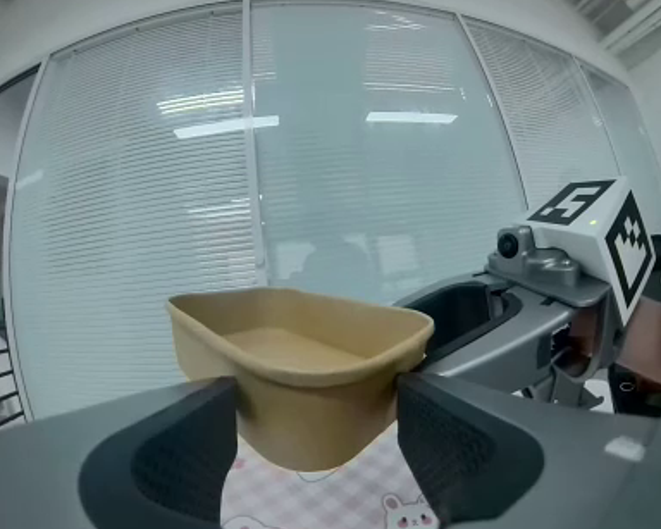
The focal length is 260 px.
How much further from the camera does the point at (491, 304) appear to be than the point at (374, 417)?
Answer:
around 8.1 centimeters
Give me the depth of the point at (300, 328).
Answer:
around 17.1 centimeters
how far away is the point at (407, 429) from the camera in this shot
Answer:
around 8.4 centimeters
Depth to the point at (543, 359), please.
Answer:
around 10.1 centimeters
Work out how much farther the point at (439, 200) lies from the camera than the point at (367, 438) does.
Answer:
around 78.1 centimeters
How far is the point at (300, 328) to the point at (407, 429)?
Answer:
around 10.1 centimeters
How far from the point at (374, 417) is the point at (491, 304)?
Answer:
around 13.2 centimeters
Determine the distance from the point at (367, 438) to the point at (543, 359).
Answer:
around 9.0 centimeters
